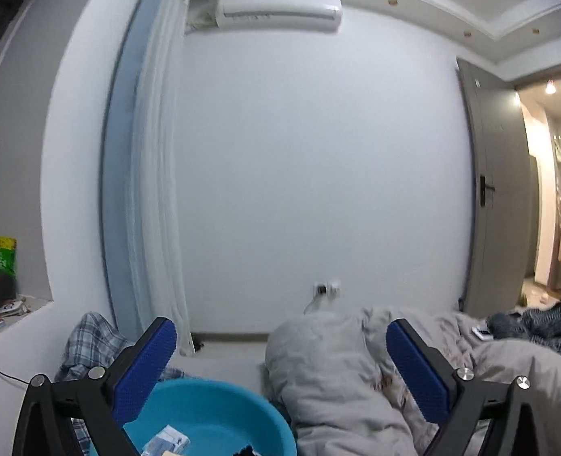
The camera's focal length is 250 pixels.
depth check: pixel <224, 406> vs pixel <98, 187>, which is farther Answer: Pixel <98, 187>.
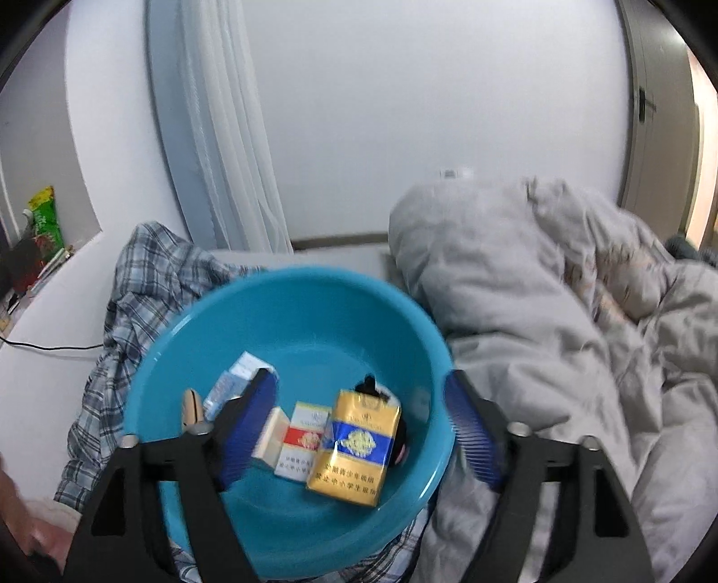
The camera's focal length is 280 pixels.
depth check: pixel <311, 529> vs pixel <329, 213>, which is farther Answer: Pixel <329, 213>.
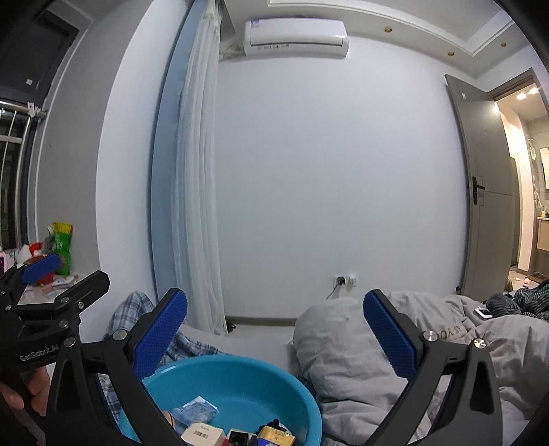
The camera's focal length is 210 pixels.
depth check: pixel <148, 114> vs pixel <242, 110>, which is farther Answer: Pixel <242, 110>.
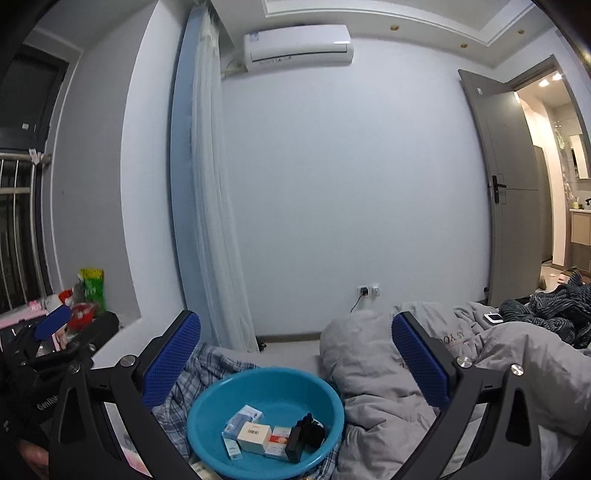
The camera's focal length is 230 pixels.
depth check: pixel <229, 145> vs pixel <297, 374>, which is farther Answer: Pixel <229, 145>.
